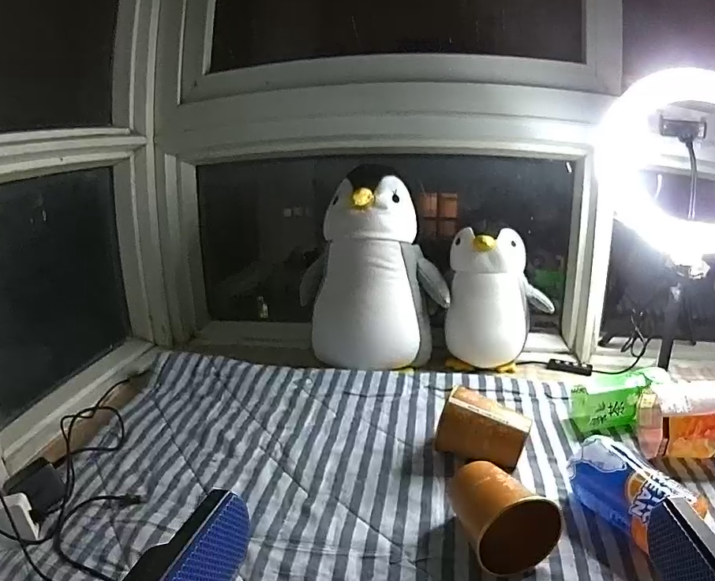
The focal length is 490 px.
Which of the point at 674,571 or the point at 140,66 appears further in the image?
the point at 140,66

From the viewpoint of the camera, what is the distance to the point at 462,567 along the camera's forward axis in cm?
33.1

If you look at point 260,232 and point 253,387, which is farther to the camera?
point 260,232

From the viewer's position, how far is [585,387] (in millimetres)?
499

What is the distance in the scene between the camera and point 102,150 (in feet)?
2.244

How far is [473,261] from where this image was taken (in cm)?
66.2

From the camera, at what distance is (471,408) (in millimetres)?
455

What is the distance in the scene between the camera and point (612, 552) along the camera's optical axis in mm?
319

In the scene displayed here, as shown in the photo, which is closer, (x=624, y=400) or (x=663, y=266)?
(x=624, y=400)

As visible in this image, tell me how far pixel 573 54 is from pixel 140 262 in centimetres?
77.6

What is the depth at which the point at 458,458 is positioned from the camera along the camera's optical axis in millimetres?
478

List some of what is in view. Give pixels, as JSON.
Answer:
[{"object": "power strip", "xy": [0, 523]}, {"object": "ring light", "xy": [702, 160]}]

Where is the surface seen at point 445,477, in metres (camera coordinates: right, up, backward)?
(0.083, -0.183, -0.449)

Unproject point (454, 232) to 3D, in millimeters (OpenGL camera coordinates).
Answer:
(151, 94, -762)

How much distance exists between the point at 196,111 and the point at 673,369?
890 mm

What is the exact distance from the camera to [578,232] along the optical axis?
696 millimetres

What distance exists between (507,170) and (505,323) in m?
0.243

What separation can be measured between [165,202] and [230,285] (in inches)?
7.79
